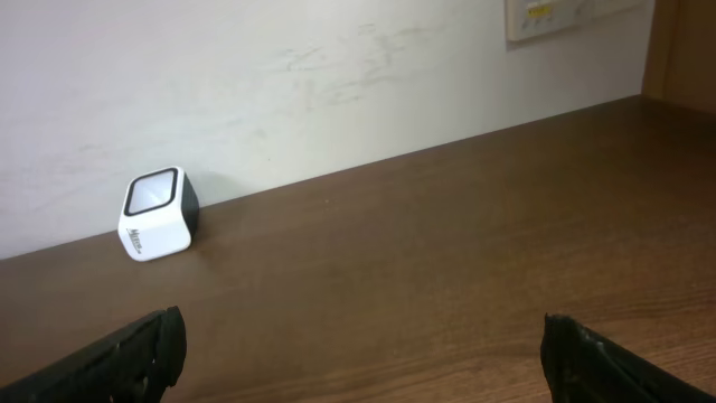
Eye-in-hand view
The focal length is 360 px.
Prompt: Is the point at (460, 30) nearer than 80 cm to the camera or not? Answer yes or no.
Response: yes

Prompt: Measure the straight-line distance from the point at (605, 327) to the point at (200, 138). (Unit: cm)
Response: roughly 57.4 cm

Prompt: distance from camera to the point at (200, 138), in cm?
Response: roughly 58.5 cm

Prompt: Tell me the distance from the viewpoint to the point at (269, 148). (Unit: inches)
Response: roughly 23.9 in

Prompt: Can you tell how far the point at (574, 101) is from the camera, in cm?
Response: roughly 63.1 cm

